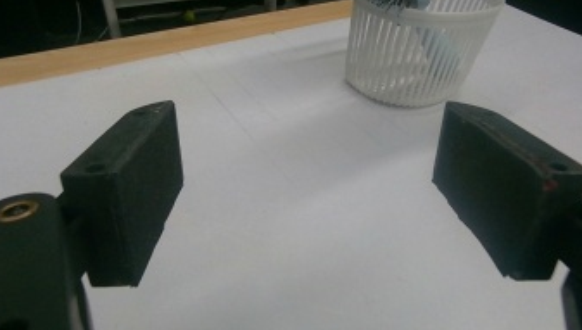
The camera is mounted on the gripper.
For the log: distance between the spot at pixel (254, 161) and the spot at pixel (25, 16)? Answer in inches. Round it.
The real-world distance between the spot at pixel (254, 161) and the spot at pixel (25, 16) is approximately 57 inches.
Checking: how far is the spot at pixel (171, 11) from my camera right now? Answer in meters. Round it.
The depth of the spot at pixel (171, 11) is 1.97 meters.
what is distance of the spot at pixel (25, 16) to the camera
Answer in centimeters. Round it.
From the viewpoint of this photo, the spot at pixel (25, 16) is 128 centimeters away.
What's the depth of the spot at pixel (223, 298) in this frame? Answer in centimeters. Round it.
The camera is separated from the spot at pixel (223, 298) by 20 centimeters.
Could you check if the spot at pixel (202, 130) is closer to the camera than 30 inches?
yes
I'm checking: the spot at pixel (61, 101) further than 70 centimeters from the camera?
no
